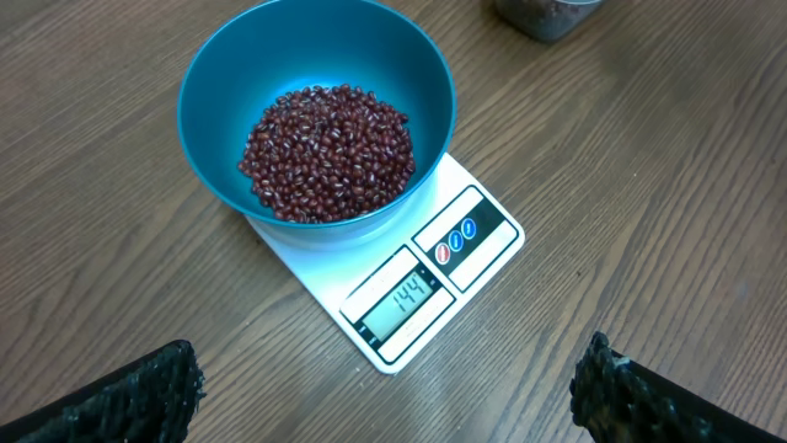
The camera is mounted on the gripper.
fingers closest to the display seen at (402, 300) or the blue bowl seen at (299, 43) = the display
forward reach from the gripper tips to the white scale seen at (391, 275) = 17.5 cm
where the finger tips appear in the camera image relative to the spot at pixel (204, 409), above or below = above
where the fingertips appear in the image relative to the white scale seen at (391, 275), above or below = below
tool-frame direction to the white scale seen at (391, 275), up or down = down
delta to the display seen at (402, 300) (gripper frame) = right 0.6 cm, then down 10.5 cm, then forward 16.3 cm
